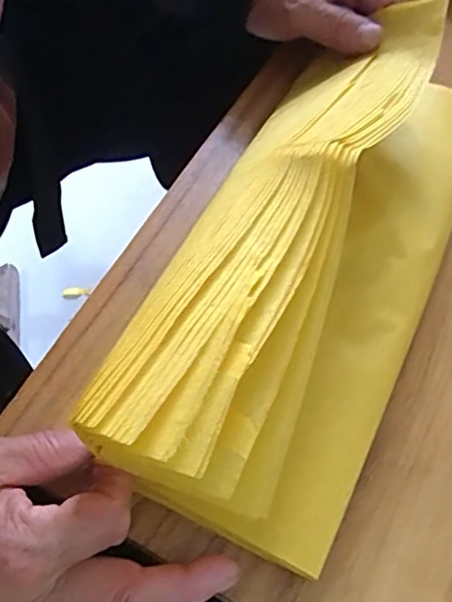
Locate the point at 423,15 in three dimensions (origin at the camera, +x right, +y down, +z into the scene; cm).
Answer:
(10.9, -15.8, 35.1)

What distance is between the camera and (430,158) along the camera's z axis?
363mm

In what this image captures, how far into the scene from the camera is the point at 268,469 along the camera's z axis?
0.232 meters

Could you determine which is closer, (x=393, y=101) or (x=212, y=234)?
(x=212, y=234)

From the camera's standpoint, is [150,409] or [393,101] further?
[393,101]

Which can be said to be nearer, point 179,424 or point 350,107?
point 179,424

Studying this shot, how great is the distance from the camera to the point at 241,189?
28.3 cm

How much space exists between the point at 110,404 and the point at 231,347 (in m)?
0.052

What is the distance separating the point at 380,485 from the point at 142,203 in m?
0.597

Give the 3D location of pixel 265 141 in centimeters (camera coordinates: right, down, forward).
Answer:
(2.1, -8.7, 33.1)

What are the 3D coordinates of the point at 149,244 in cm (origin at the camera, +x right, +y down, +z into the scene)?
(-4.3, -3.1, 32.4)

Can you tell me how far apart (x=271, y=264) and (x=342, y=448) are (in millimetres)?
90

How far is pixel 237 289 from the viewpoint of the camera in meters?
0.240

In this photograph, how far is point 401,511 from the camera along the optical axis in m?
0.267

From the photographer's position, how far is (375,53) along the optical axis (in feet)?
1.191

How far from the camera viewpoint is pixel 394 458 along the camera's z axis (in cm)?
28.0

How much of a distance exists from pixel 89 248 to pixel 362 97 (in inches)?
21.53

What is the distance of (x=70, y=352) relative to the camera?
287 millimetres

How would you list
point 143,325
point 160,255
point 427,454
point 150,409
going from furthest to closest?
point 160,255
point 427,454
point 143,325
point 150,409

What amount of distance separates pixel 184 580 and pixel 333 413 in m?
0.100

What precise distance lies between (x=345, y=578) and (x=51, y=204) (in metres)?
0.373

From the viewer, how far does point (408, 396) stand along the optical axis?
299mm

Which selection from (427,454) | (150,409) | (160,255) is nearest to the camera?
(150,409)
